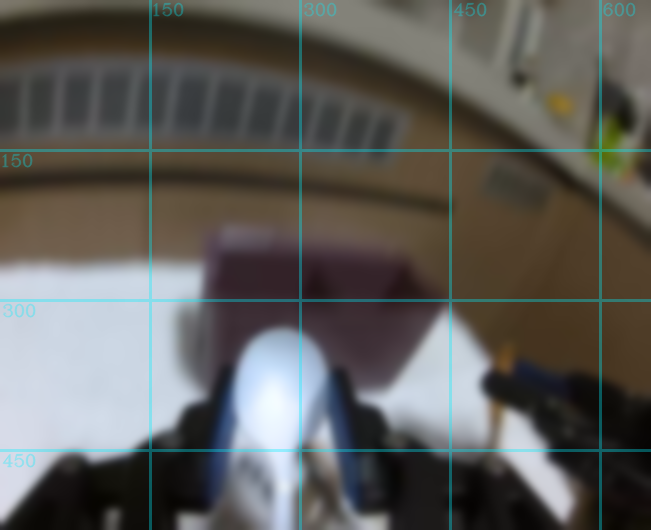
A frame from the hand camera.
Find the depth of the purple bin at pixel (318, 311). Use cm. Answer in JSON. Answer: {"value_cm": 20.4}
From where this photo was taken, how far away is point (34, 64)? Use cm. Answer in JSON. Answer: {"value_cm": 17.5}
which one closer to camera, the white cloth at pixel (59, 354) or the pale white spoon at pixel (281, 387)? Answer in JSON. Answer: {"value": "pale white spoon"}
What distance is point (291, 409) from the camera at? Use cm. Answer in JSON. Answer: {"value_cm": 11.6}
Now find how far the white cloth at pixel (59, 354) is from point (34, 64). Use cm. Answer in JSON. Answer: {"value_cm": 26.3}
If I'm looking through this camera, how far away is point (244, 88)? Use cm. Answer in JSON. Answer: {"value_cm": 28.9}
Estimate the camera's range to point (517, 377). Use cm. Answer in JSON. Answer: {"value_cm": 19.1}
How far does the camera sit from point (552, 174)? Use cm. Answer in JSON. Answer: {"value_cm": 60.6}
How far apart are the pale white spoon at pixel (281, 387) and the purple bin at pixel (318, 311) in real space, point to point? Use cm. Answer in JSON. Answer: {"value_cm": 8.6}
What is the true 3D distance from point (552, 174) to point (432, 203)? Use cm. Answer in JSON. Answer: {"value_cm": 37.5}
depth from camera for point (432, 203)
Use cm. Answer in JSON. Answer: {"value_cm": 49.3}
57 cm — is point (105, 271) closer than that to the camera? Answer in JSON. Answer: {"value": true}
